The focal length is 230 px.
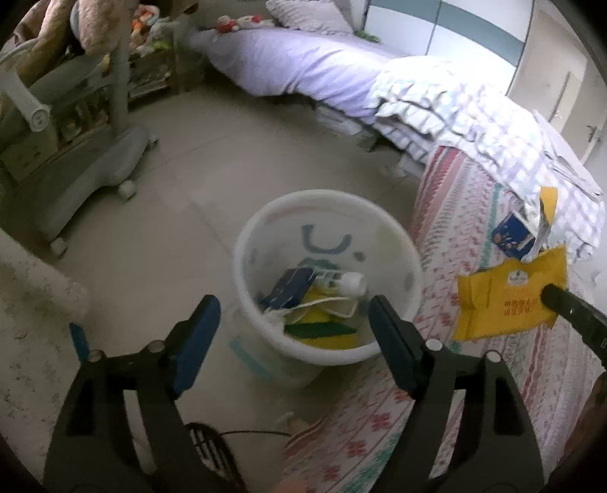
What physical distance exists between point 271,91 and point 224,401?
38.95 inches

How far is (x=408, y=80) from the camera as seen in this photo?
0.379 m

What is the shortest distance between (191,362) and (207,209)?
0.594 meters

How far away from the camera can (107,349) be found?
1.178 feet

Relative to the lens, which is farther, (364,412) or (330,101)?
(330,101)

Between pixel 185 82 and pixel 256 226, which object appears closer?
pixel 256 226

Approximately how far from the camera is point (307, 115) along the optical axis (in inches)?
39.23

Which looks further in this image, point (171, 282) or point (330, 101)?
point (330, 101)

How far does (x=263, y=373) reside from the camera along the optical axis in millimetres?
303

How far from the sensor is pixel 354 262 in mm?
321

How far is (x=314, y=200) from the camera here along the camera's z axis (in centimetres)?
26.6

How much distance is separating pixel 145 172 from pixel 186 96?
759 mm

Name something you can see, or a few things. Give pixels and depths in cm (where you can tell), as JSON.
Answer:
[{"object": "black cable", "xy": [246, 432]}, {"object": "white trash bucket", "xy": [394, 242], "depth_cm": 24.4}]

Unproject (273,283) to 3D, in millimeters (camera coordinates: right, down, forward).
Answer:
(-30, 64, 331)

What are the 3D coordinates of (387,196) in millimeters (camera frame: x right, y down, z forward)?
(314, -143, 738)

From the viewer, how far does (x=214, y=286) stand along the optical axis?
0.493m

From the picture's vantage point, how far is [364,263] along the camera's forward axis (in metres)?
0.309

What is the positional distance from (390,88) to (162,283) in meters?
0.683
